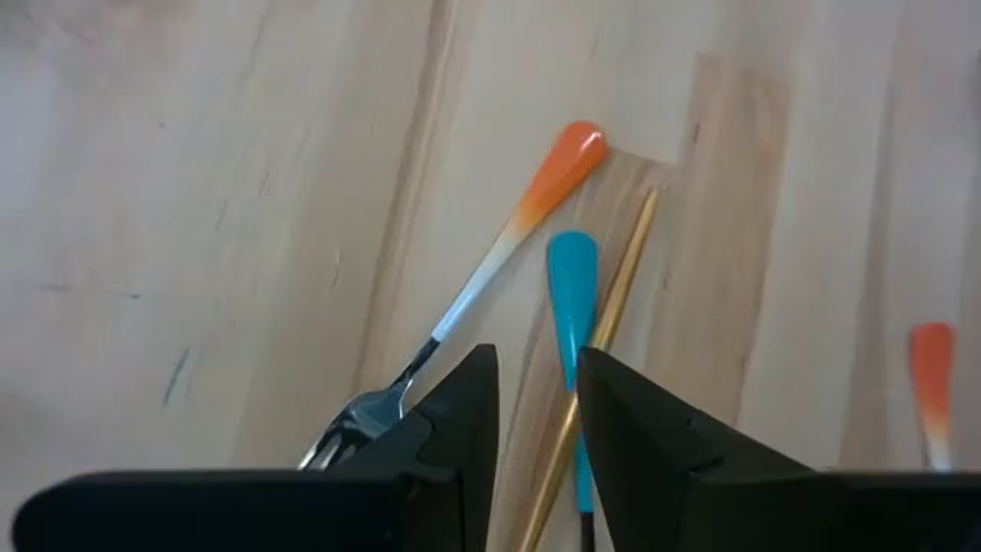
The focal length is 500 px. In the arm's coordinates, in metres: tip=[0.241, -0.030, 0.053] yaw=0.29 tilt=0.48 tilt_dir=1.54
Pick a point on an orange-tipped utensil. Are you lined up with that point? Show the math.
Orange-tipped utensil: pixel (373, 411)
Where the gripper would land: (494, 355)
Error right in the image ≈ -0.041 m
Error up in the image ≈ -0.018 m
Image right, in the arm's axes = (cos(yaw), sin(yaw)) = (cos(0.29), sin(0.29)) = (0.958, 0.286)
Image up, in the arm's axes = (-sin(yaw), cos(yaw)) = (-0.286, 0.958)
Move = error right · image right + error up · image up = -0.041 · (0.958, 0.286) + (-0.018) · (-0.286, 0.958) = (-0.034, -0.029) m
Target = tip + move = (0.241, -0.030) + (-0.034, -0.029) = (0.207, -0.059) m
Length of the move = √((-0.034)² + (-0.029)²) = 0.045 m
Lined up (within 0.02 m)? 0.045 ≥ 0.02, so no
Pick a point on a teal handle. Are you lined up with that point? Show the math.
Teal handle: pixel (574, 250)
Where the gripper would land: (494, 355)
Error right in the image ≈ 0.029 m
Error up in the image ≈ 0.036 m
Image right, in the arm's axes = (cos(yaw), sin(yaw)) = (cos(0.29), sin(0.29)) = (0.958, 0.286)
Image up, in the arm's axes = (-sin(yaw), cos(yaw)) = (-0.286, 0.958)
Move = error right · image right + error up · image up = 0.029 · (0.958, 0.286) + 0.036 · (-0.286, 0.958) = (0.017, 0.043) m
Target = tip + move = (0.241, -0.030) + (0.017, 0.043) = (0.258, 0.013) m
Length of the move = √(0.017² + 0.043²) = 0.046 m
Lined up (within 0.02 m)? 0.046 ≥ 0.02, so no
